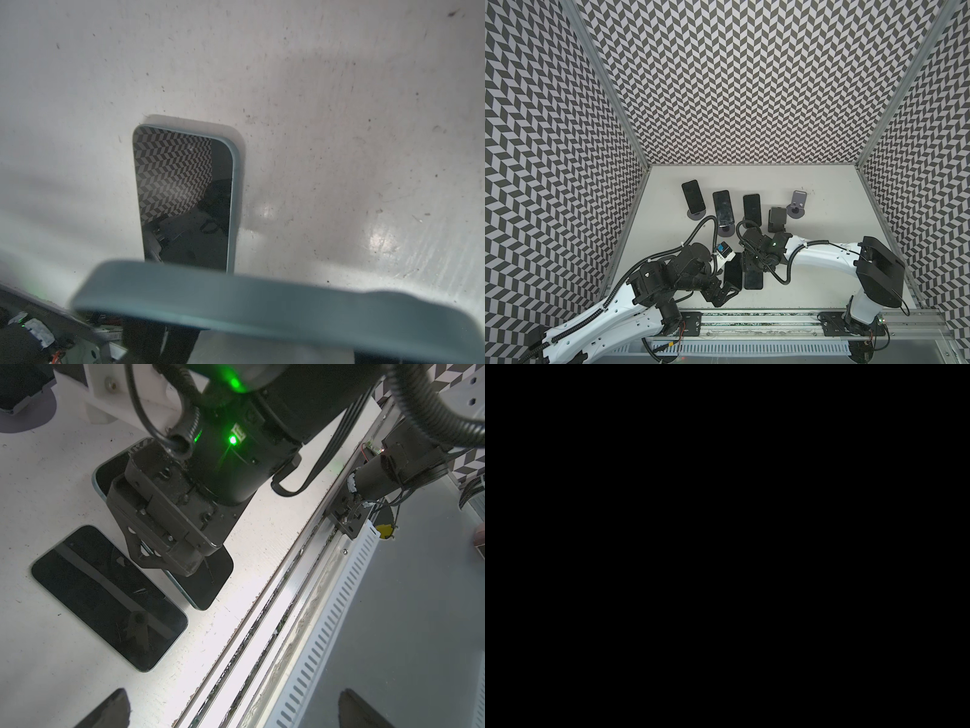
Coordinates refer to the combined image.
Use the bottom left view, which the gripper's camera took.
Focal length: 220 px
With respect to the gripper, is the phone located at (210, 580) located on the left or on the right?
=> left
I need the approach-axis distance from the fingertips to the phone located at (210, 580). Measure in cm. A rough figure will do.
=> ~18 centimetres
